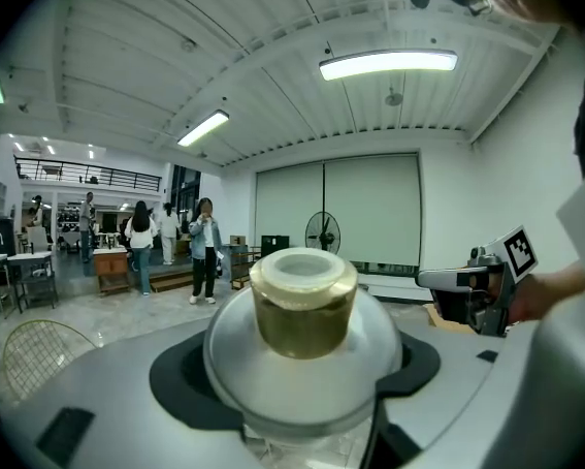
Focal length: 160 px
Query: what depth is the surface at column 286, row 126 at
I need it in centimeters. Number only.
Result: 235.5
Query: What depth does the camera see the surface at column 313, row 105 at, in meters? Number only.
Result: 1.824
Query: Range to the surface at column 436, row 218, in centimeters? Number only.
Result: 190.6
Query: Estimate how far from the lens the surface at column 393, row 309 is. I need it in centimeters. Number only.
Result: 196.3
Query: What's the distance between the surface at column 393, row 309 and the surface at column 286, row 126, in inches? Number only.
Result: 134.5
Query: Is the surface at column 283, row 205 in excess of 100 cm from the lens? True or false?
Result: True
